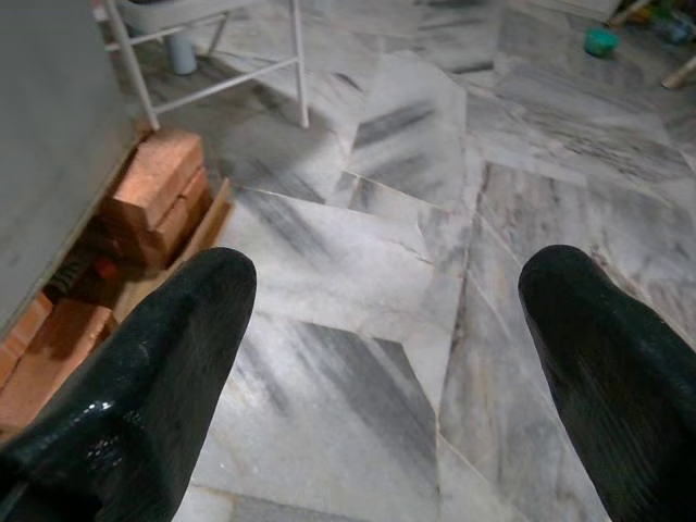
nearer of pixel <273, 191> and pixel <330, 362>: Pixel <330, 362>
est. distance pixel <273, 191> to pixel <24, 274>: 581 mm
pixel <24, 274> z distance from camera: 554 mm
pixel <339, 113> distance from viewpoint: 1285 mm
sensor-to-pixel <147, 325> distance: 67 mm
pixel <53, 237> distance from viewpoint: 598 mm
